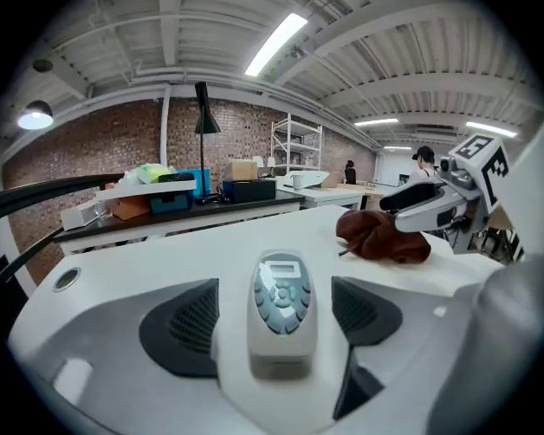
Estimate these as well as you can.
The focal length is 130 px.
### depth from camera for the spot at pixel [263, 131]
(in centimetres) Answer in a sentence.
Along the camera's viewing axis, the spot at pixel [263, 131] is 253.3 centimetres out.

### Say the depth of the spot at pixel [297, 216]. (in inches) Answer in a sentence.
The z-distance from the camera to the spot at pixel [297, 216] is 14.0 inches.

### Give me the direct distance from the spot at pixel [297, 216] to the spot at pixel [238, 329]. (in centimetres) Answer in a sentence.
The estimated distance from the spot at pixel [238, 329] to the spot at pixel [297, 216] is 30.1 centimetres.

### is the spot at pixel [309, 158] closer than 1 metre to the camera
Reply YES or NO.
NO

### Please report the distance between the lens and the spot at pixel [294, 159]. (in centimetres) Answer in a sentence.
Relative to the camera, the spot at pixel [294, 159] sits at a depth of 294.2 centimetres.

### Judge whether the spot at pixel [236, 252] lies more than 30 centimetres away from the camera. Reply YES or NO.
NO

